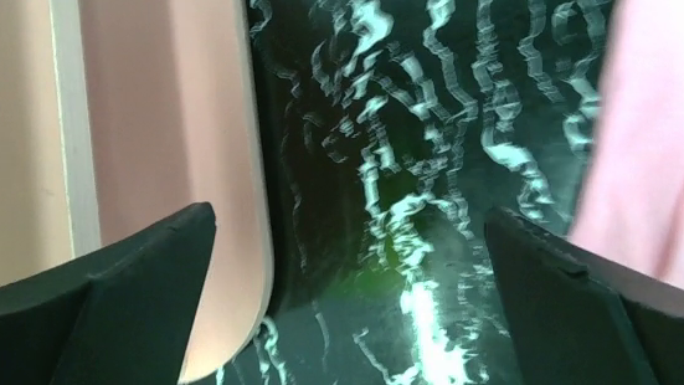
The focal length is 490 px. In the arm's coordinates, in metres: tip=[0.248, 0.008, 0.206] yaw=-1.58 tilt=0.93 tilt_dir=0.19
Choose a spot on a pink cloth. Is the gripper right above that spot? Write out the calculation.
Pink cloth: at (664, 208)
Where the gripper would land: (428, 194)
Gap right in the picture ≈ 0.150 m
Gap up in the picture ≈ -0.006 m
Picture right, in the arm's axes = (cos(yaw), sin(yaw)) = (cos(-1.58), sin(-1.58)) = (-0.009, -1.000)
Picture up, in the arm's axes = (-sin(yaw), cos(yaw)) = (1.000, -0.009)
Move = gap right × picture right + gap up × picture up = 0.150 × (-0.009, -1.000) + (-0.006) × (1.000, -0.009) = (-0.007, -0.150) m
Goal = tip + move = (0.248, 0.008) + (-0.007, -0.150) = (0.241, -0.142) m
Length of the move = √((-0.007)² + (-0.150)²) = 0.150 m
Lined up (within 0.02 m)? 0.150 ≥ 0.02, so no
